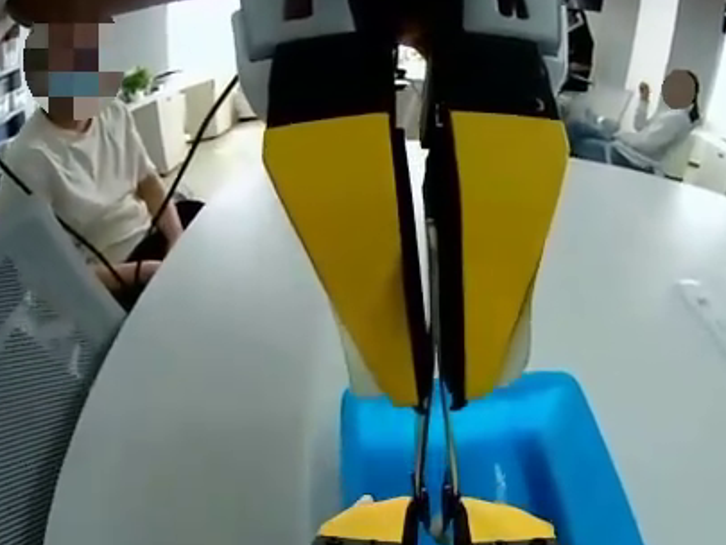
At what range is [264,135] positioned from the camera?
0.058 metres

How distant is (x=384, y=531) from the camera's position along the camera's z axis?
0.075m

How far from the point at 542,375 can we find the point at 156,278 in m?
0.362

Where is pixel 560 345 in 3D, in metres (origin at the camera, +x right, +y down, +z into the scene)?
(0.150, 0.053, 0.258)

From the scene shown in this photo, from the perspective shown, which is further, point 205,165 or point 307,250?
point 205,165

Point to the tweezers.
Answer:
(420, 467)

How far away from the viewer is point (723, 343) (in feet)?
0.799

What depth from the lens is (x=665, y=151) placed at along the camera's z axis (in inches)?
57.25

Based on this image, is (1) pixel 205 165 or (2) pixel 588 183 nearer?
(2) pixel 588 183

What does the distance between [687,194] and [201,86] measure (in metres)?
3.958

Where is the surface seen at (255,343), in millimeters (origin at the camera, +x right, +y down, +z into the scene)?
(-82, 50, 275)

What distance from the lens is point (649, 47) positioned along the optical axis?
2.521 meters

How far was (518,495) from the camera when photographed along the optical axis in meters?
0.164

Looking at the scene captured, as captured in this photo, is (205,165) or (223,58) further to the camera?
(223,58)

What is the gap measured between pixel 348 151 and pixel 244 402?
0.705 feet

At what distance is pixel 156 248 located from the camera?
32.47 inches

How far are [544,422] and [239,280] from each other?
0.280 metres

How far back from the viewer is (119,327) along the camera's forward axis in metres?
0.303
